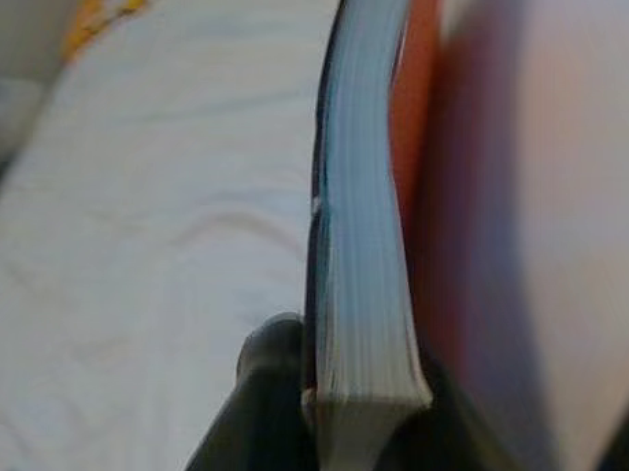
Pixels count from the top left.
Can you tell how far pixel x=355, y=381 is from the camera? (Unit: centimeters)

It's roughly 6.4 cm from the lens.

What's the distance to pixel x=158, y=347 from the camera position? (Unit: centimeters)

28.2 cm.

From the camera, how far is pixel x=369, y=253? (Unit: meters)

Depth: 0.070 m.

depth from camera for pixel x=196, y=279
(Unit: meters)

It's about 0.285 m away.

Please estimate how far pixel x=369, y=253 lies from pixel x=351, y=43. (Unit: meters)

0.032 m or so.

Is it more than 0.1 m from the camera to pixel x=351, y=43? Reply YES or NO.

NO.

